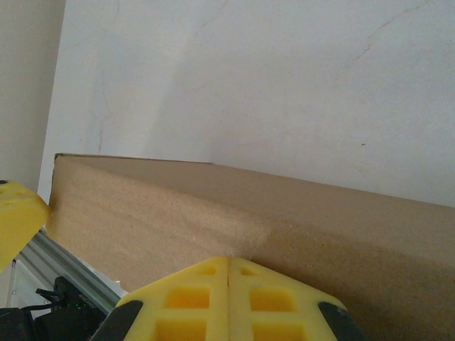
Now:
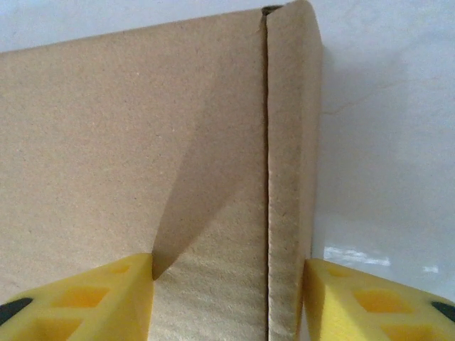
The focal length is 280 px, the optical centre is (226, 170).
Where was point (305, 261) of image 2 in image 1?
on the gripper
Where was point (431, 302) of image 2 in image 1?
on the gripper
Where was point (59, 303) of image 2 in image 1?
on the gripper
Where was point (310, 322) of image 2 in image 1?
on the gripper
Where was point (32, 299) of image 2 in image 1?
on the gripper
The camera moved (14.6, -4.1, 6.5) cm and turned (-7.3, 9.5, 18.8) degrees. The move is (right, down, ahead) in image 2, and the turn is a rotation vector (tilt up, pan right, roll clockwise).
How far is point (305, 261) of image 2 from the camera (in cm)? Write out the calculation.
Match in image 1: it moves with the camera, so can't triangulate
Depth by eye ≈ 8.9 cm
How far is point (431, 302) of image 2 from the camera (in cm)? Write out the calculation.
Match in image 1: it moves with the camera, so can't triangulate
Depth by eye ≈ 6.3 cm
